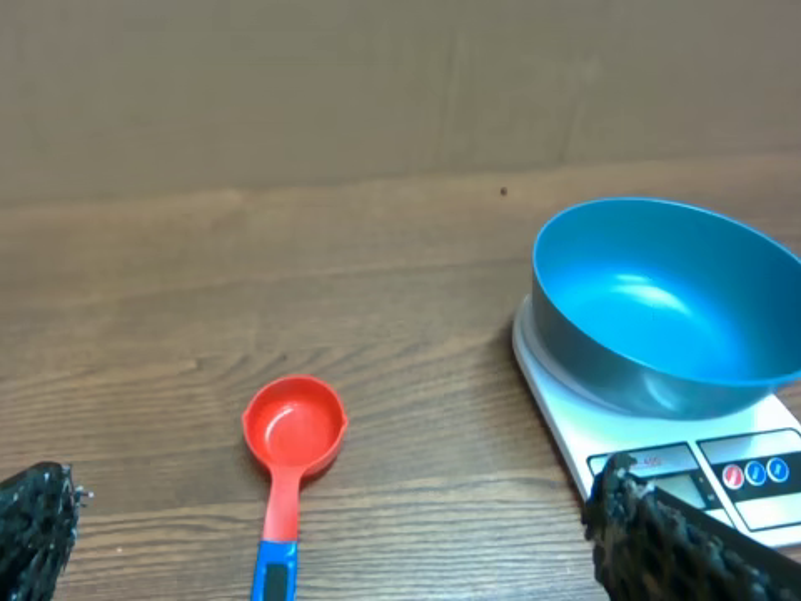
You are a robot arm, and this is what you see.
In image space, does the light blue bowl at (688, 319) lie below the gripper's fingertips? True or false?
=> False.
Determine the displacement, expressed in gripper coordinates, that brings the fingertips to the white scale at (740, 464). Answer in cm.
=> In the end effector's own frame, reaching the white scale at (740, 464) takes a move of 24.4 cm right, 16.0 cm down and 17.9 cm forward.
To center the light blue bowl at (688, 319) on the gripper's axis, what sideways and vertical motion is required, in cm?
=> To line the gripper up with the light blue bowl at (688, 319) in its own frame, it should move 25.2 cm right and 11.0 cm down.
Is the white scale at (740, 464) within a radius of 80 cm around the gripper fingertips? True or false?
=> True.
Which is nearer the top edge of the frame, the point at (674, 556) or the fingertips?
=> The fingertips are nearer the top of the frame than the point at (674, 556).
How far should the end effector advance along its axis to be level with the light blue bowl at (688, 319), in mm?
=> The light blue bowl at (688, 319) is 272 mm ahead.
